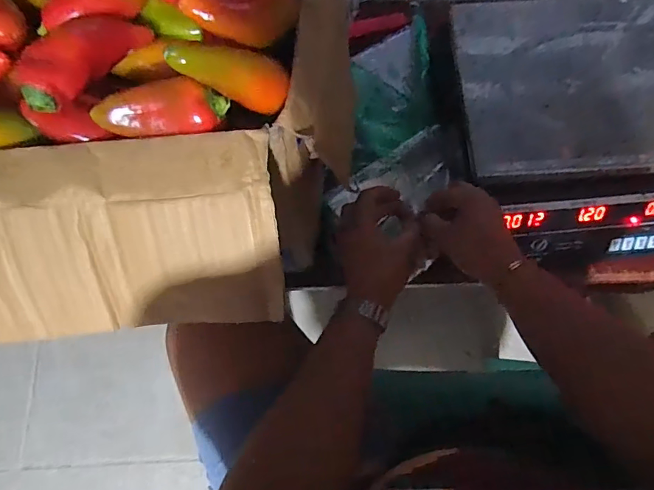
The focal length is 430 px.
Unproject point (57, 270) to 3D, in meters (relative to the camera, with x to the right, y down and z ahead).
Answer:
(-0.163, 0.016, 0.274)

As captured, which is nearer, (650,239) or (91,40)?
(91,40)

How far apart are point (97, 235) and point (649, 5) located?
62.7cm

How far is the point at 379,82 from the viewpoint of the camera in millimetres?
594

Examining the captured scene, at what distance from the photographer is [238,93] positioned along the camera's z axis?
26.9 centimetres

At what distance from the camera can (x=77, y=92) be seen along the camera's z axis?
10.23 inches

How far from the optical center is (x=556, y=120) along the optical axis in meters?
0.47

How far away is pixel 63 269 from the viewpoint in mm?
274

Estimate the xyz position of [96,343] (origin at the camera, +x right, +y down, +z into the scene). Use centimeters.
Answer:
(-49.2, 21.4, 96.0)

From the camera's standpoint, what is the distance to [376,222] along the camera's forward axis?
42.9cm

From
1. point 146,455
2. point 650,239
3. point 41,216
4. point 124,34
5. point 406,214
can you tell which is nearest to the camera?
point 41,216

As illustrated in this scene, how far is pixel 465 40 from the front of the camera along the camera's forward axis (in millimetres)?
512

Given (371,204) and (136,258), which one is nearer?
(136,258)

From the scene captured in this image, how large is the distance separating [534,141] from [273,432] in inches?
15.66

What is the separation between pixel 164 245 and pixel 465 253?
0.27 metres

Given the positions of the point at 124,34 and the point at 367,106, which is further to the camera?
the point at 367,106

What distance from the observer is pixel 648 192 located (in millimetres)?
480

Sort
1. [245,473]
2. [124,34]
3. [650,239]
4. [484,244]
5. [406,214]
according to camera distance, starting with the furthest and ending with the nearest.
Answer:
[650,239] → [406,214] → [484,244] → [245,473] → [124,34]

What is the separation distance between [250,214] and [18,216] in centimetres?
13.0

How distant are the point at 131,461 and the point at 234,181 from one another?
900 millimetres

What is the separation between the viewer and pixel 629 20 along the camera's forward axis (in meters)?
0.49

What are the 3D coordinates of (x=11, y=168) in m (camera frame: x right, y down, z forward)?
(-0.181, -0.044, 0.264)

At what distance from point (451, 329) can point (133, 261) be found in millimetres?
776
